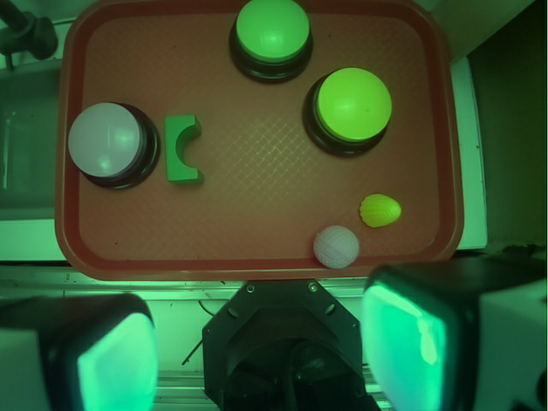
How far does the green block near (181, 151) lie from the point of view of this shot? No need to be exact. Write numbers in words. twenty-seven centimetres
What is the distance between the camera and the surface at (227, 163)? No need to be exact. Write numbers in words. twenty-nine centimetres
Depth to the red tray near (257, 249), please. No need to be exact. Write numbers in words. twenty-eight centimetres
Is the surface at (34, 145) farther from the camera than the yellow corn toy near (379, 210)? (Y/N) Y
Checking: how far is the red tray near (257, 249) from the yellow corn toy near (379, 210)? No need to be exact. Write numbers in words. twelve centimetres
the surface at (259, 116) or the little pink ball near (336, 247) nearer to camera the little pink ball near (336, 247)
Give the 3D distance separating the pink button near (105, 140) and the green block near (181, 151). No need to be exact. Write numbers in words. seven centimetres
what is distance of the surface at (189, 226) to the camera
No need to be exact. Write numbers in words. twenty-eight centimetres
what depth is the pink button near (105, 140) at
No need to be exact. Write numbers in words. twenty-five centimetres
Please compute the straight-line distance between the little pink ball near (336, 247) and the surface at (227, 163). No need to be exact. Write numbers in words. thirteen centimetres
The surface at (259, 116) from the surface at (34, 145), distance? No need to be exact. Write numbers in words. twenty-five centimetres
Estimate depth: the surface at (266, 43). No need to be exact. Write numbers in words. twenty-six centimetres
